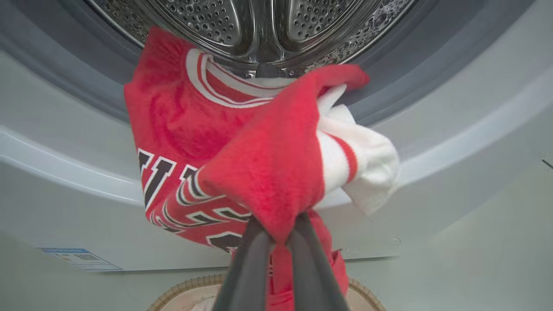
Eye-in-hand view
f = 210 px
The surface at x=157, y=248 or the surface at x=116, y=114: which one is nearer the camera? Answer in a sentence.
Between the surface at x=157, y=248 and the surface at x=116, y=114, the one more in the foreground is the surface at x=116, y=114.
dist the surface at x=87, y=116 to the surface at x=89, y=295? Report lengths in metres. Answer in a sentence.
The distance from the surface at x=87, y=116 to the surface at x=89, y=295 is 0.344 m.
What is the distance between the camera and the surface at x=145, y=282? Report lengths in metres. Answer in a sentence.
The image puts the surface at x=145, y=282 at a depth of 0.337 m.
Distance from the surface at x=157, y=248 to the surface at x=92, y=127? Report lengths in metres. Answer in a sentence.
The direct distance between the surface at x=92, y=127 and the surface at x=157, y=248 works out to 0.177 m.
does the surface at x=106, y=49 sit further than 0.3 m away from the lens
No.
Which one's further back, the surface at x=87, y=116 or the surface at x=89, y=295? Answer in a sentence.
Depth comparison of the surface at x=87, y=116 and the surface at x=89, y=295: the farther is the surface at x=89, y=295.
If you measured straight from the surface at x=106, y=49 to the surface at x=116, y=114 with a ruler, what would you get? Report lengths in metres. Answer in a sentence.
A straight line from the surface at x=106, y=49 to the surface at x=116, y=114 would be 0.049 m long.
